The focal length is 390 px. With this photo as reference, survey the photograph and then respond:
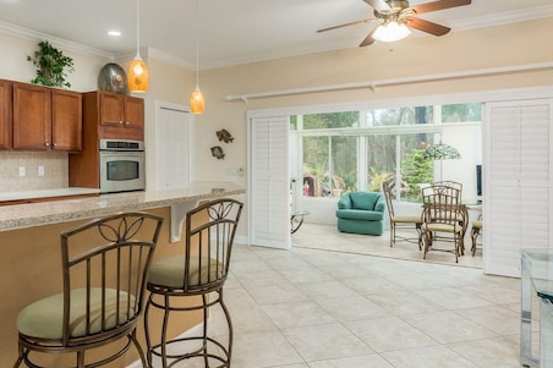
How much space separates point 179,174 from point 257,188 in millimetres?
1291

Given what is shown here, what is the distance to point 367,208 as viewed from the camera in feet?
25.1

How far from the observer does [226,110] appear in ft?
20.0

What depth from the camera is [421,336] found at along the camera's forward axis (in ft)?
10.3

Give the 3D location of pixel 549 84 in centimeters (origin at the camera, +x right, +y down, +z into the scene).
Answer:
(288, -107, 435)

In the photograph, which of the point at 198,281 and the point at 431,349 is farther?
the point at 431,349

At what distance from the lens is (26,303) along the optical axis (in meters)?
1.73

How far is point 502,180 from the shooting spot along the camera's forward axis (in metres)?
4.63

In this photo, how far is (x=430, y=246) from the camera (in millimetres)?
6013

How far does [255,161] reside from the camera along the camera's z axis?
5.93 meters

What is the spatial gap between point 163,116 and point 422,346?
4.42m

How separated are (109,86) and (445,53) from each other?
170 inches

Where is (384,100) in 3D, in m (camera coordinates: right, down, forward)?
(1.38, -1.09, 5.10)

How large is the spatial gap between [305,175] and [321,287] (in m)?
5.01

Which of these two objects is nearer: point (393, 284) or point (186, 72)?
point (393, 284)

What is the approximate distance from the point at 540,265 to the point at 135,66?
9.13 ft

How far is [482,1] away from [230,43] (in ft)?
9.64

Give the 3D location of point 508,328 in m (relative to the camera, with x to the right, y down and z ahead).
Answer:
(1.81, 1.13, 3.33)

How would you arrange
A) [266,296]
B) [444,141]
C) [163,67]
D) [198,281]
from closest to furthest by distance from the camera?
[198,281] → [266,296] → [163,67] → [444,141]

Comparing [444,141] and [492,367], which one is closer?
[492,367]

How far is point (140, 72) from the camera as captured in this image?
2.47m

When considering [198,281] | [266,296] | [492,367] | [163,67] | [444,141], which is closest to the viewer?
[198,281]

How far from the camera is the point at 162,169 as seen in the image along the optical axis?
565 cm
